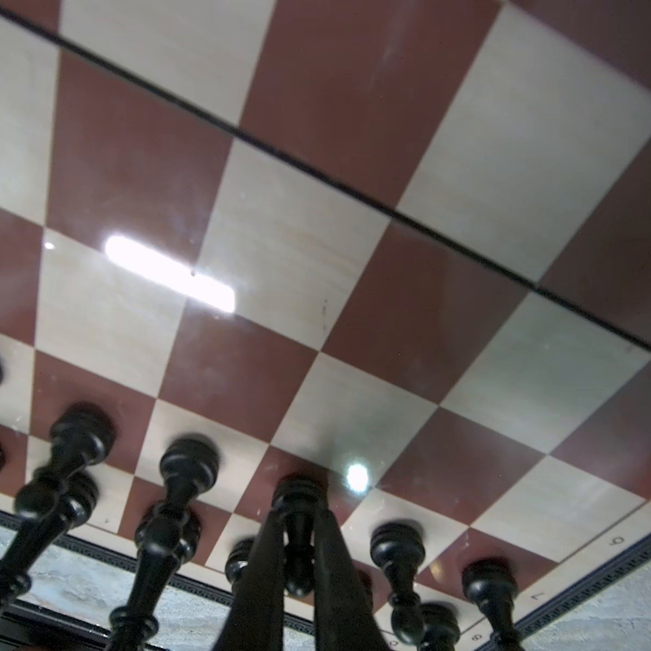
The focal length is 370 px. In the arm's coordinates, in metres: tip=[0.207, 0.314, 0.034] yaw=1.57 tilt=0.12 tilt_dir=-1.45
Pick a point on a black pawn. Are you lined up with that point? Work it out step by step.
Black pawn: pixel (82, 432)
Spot straight below the gripper: (293, 530)
Error right in the picture ≈ -0.054 m
Error up in the picture ≈ 0.021 m
Picture right, in the arm's axes = (cos(yaw), sin(yaw)) = (cos(1.57), sin(1.57)) = (0.001, 1.000)
Picture up, in the arm's axes = (-sin(yaw), cos(yaw)) = (-1.000, 0.001)
Move = error right × picture right + error up × picture up = -0.054 × (0.001, 1.000) + 0.021 × (-1.000, 0.001) = (-0.021, -0.054) m
Goal = tip + move = (0.207, 0.314) + (-0.021, -0.054) = (0.186, 0.260) m
Length of the move = √((-0.021)² + (-0.054)²) = 0.058 m
Lined up (within 0.02 m)? 0.058 ≥ 0.02, so no
